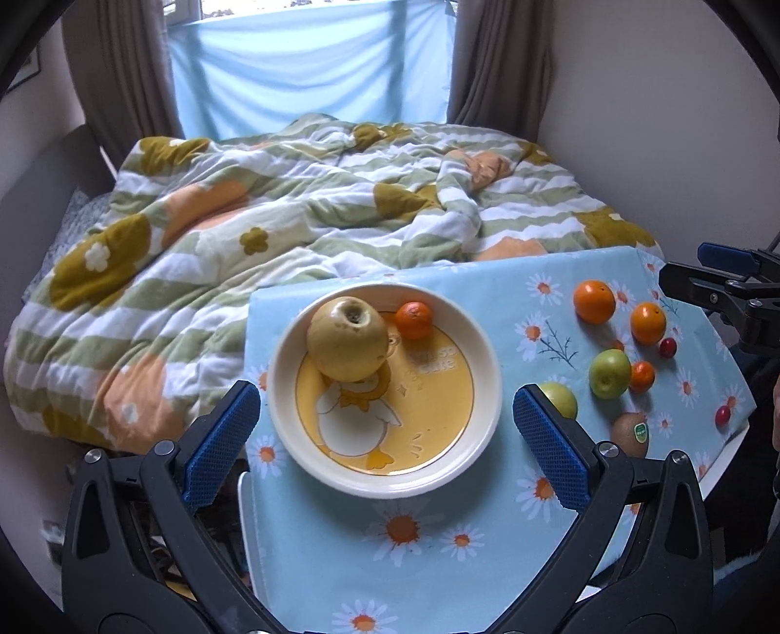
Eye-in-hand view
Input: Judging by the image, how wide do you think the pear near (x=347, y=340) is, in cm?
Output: 6.7 cm
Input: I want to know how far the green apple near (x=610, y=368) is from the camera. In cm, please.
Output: 23.2 cm
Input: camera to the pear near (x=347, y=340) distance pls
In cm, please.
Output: 22.7 cm
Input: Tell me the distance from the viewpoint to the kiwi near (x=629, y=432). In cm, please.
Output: 20.0 cm
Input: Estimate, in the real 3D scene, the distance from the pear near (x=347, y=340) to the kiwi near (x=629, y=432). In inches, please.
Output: 11.3 in
